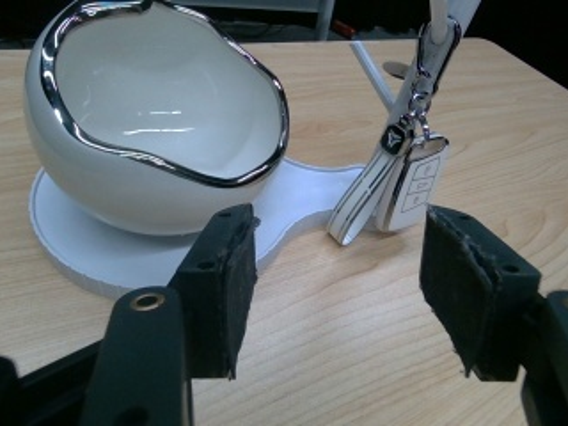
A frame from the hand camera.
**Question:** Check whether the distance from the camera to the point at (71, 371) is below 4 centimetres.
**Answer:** no

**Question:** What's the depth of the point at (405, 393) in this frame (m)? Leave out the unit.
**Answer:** 0.206

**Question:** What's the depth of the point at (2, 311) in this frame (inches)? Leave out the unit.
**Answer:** 8.1

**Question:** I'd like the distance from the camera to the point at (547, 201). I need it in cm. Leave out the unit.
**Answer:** 34.2

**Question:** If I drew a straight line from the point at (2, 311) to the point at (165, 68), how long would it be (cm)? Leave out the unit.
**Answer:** 16.7

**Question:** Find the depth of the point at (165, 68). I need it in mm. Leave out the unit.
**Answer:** 252

